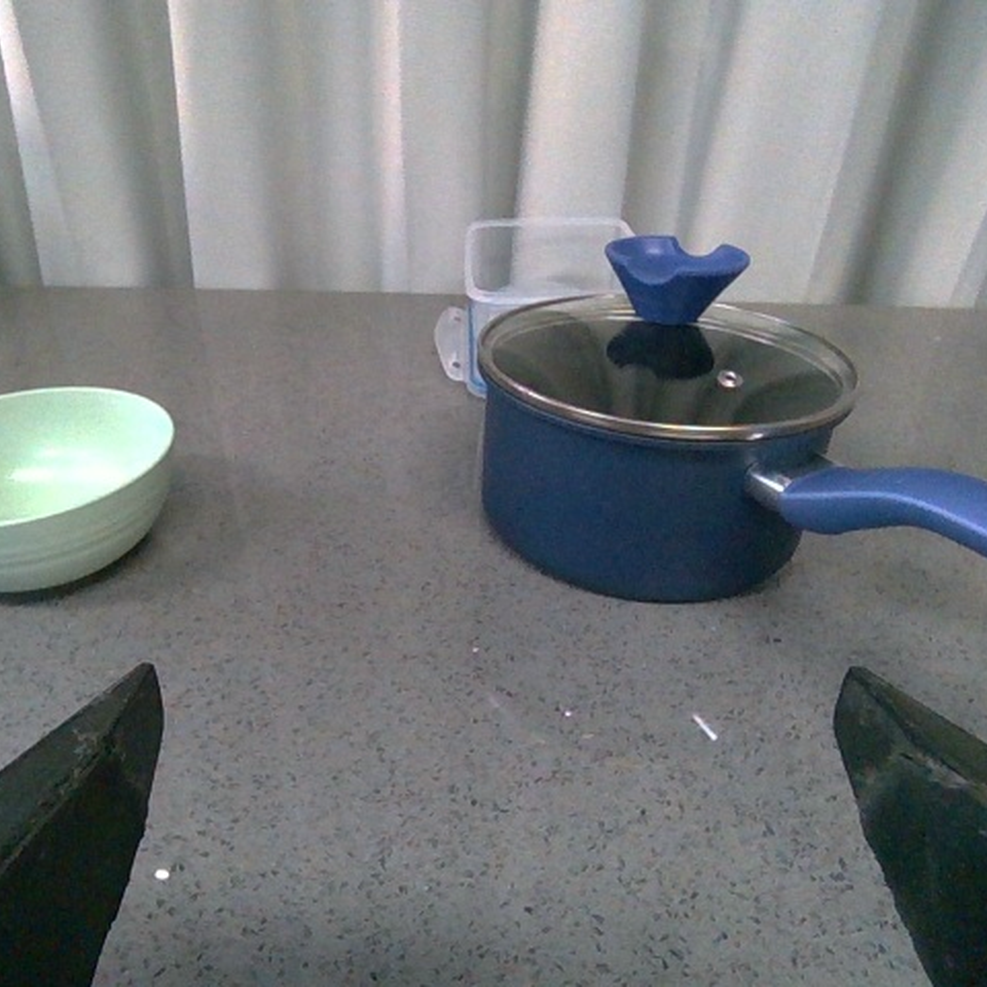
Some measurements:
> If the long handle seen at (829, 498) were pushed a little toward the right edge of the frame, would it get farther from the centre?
yes
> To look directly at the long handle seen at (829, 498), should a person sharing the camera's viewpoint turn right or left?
right
